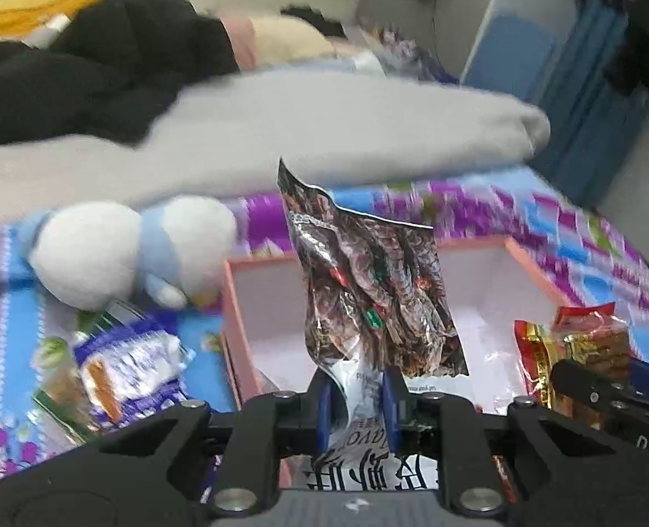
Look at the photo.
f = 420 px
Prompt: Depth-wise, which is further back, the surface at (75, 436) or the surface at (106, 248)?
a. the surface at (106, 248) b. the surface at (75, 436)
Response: a. the surface at (106, 248)

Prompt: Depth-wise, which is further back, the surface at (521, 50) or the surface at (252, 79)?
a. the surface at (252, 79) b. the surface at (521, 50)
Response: b. the surface at (521, 50)

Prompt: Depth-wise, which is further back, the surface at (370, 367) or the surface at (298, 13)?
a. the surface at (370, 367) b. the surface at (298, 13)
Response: b. the surface at (298, 13)

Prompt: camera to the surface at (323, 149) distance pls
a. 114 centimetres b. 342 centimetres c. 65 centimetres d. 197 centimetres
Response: c. 65 centimetres

